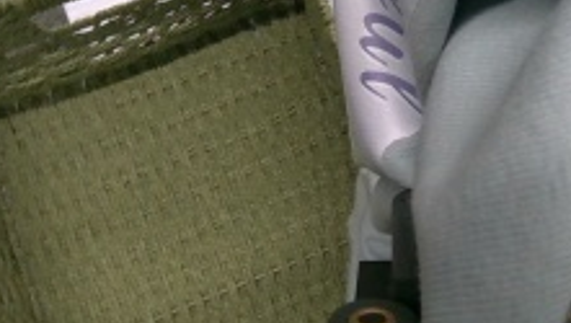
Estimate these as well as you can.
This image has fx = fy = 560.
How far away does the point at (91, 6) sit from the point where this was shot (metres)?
0.464 m
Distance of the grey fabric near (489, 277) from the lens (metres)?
0.064 m
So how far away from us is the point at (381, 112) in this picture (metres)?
0.127 m
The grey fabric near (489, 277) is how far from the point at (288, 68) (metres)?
0.376 m
